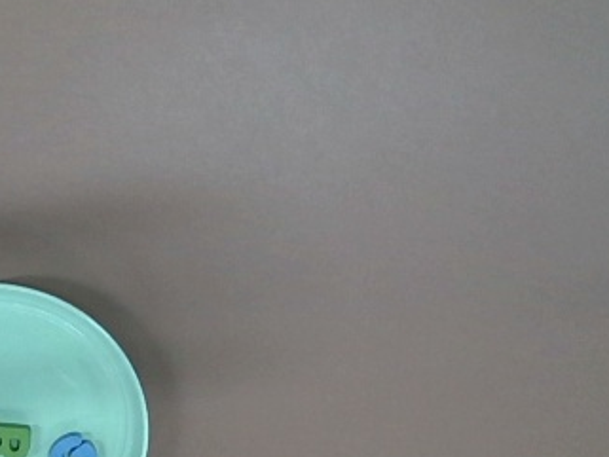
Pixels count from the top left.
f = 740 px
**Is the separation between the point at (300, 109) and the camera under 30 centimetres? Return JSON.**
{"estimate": false}

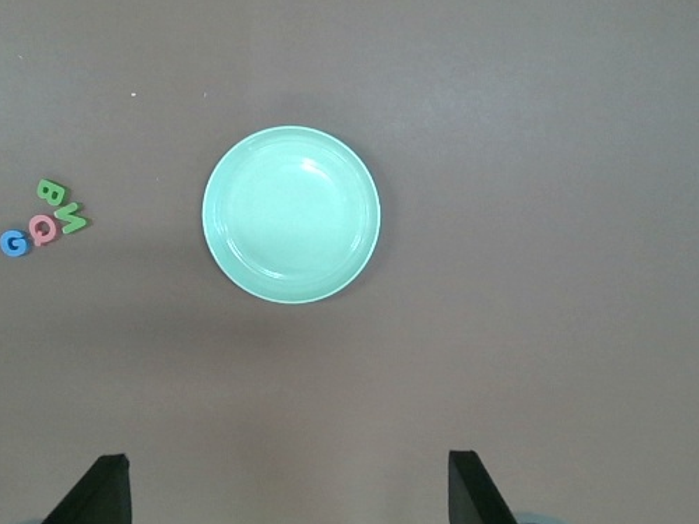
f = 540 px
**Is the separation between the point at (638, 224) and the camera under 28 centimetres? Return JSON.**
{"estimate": false}

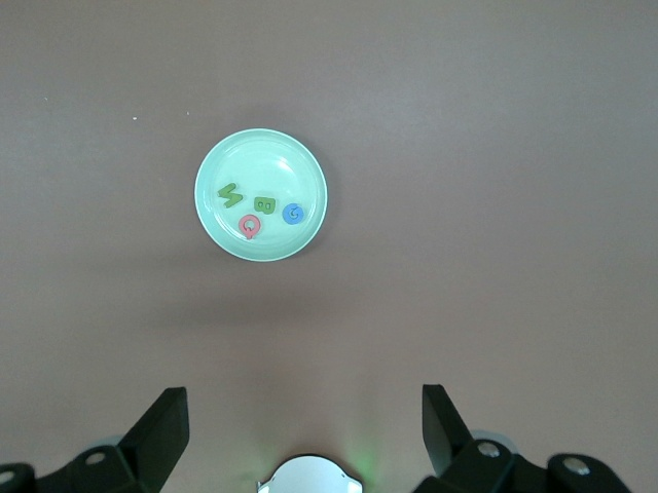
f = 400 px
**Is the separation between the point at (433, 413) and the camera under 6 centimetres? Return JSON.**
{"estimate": false}

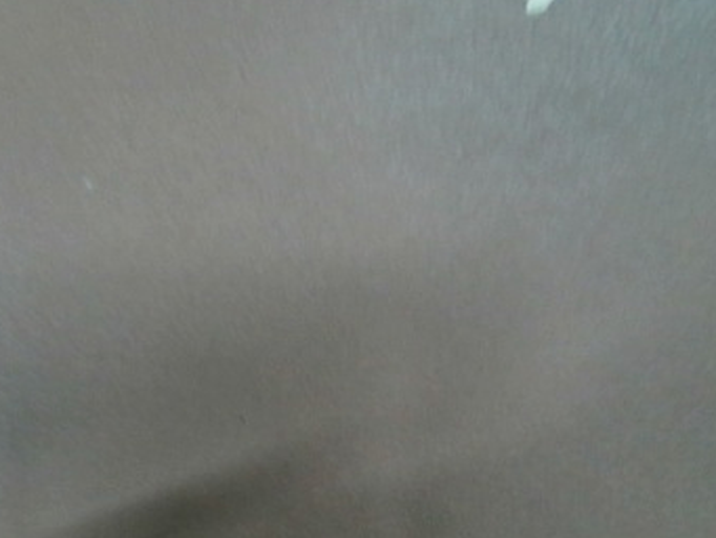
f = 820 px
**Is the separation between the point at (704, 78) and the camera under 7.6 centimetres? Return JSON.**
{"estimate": false}

